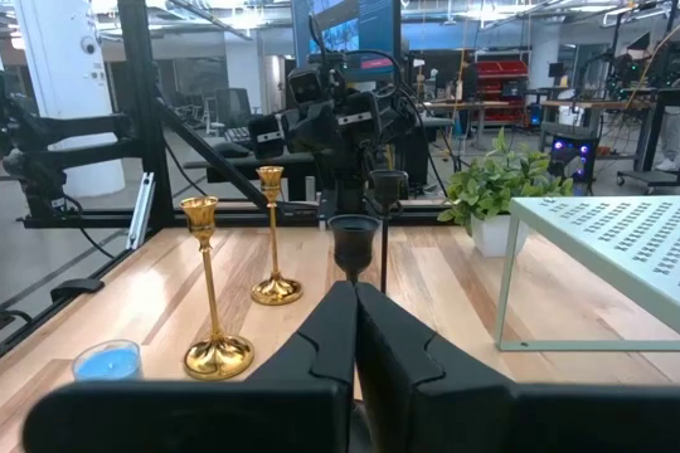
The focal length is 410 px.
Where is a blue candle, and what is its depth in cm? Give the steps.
Pixel: (108, 363)
Edge pixels: (75, 361), (140, 360)
Span in the image = sqrt((140 - 75)**2 + (361 - 360)**2) = 65 px
Real span ~ 5.3 cm
Distance = focal length * real span / span in the image = 410 * 5.3 / 65 = 33.4 cm
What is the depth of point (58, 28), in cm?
325.3
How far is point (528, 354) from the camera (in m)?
0.394
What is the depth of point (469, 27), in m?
4.061
